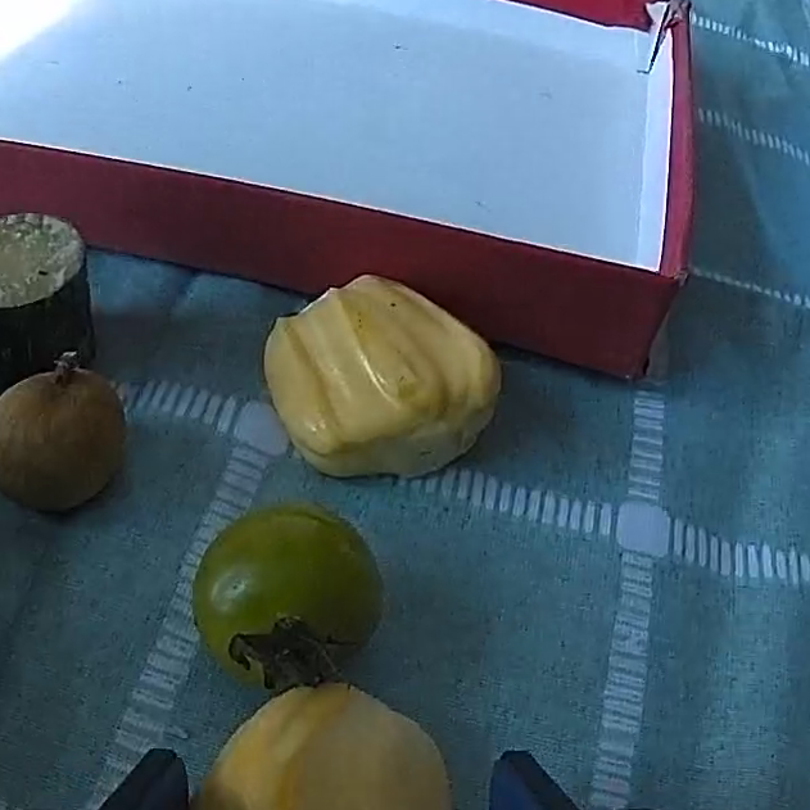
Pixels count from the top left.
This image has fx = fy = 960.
Would cropping away the left half of this picture keep the part of the tray at 155,203 in view? Return JSON. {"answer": "no"}
Drag the tray at 155,203 horizontally toward the nearest side edge of the frame. Which of its sides is at the front, right or left? Return JSON. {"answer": "left"}
